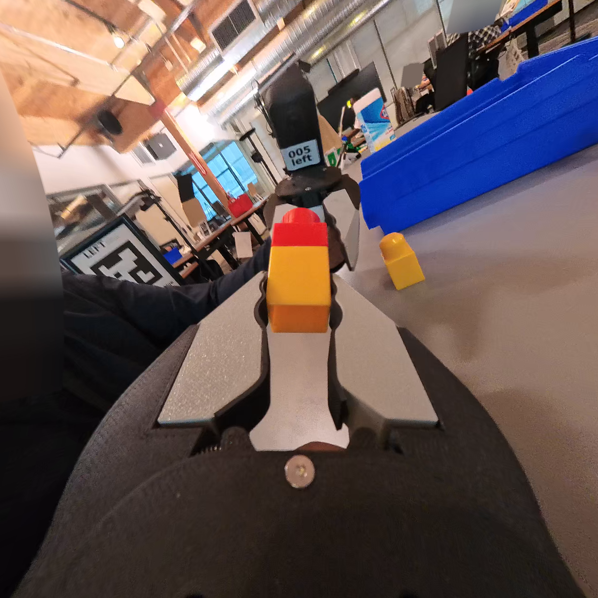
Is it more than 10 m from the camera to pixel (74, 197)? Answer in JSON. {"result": false}
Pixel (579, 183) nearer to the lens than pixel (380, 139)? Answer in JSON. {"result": true}
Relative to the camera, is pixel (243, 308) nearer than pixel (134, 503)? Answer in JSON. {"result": false}
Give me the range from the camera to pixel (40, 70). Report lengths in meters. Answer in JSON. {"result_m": 2.772}
